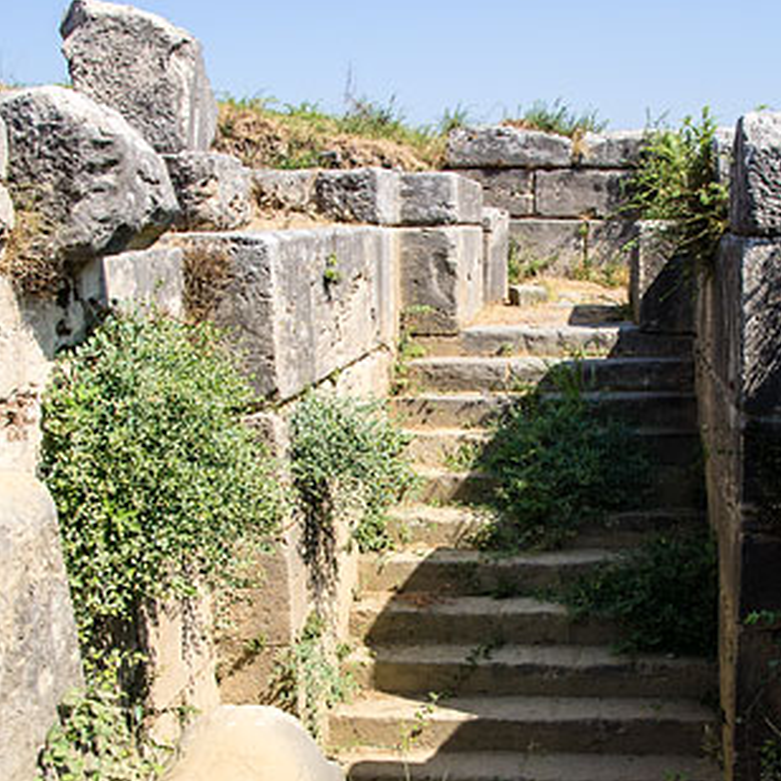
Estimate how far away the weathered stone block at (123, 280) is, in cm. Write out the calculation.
Edge pixels: (75, 281), (184, 281)
True span ≈ 39.4 cm
Apparent span = 184 − 75 = 109 px
Focal length ≈ 1290 px
Distance from the camera = focal length × true span / apparent span = 1290 × 39.4 / 109 = 466.3 cm
